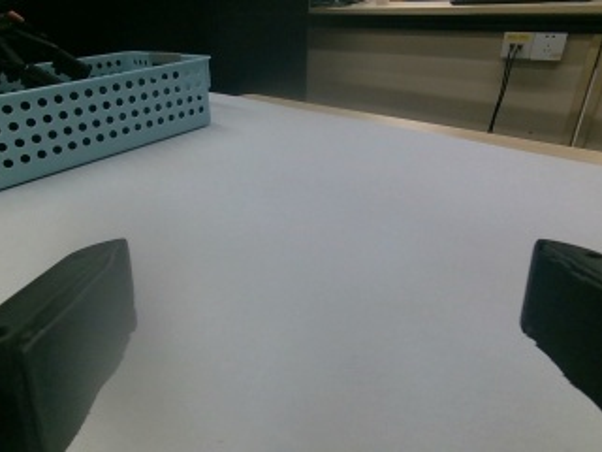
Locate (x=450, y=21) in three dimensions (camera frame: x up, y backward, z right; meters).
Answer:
(0.662, -1.330, 0.484)

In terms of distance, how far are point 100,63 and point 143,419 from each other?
0.562 meters

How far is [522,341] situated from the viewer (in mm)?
200

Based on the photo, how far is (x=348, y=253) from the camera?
268 millimetres

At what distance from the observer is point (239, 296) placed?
9.25 inches

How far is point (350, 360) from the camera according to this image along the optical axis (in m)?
0.193

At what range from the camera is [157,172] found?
40.0cm

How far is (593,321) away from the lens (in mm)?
75

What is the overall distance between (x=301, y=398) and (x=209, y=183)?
241mm

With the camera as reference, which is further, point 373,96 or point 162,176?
point 373,96

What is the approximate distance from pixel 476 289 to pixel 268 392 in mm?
132

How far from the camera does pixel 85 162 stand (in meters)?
0.426

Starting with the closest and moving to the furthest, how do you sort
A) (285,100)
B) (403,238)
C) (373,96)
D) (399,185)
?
(403,238) < (399,185) < (285,100) < (373,96)

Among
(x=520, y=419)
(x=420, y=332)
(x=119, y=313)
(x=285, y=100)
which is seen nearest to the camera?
(x=119, y=313)

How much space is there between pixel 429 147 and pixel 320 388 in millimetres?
317

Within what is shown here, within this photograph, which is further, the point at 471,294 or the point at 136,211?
the point at 136,211

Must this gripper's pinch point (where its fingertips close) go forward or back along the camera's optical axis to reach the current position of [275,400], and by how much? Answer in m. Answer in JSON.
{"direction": "forward", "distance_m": 0.064}

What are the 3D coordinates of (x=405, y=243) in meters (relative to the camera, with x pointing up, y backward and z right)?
(-0.012, -0.276, 0.070)

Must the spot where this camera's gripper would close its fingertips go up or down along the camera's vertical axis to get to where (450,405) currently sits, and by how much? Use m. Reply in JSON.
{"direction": "down", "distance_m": 0.067}

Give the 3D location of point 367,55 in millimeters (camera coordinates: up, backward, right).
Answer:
(655, -1577, 257)

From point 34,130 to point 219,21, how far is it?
81.5cm

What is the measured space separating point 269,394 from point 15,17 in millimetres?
488

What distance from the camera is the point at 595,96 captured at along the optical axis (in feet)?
4.065

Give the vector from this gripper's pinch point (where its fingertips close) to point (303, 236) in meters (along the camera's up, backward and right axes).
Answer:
(0.001, -0.176, -0.004)

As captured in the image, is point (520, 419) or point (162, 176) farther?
point (162, 176)

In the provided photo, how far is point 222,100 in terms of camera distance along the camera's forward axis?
0.635 m

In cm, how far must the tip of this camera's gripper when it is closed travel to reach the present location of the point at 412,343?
11.2
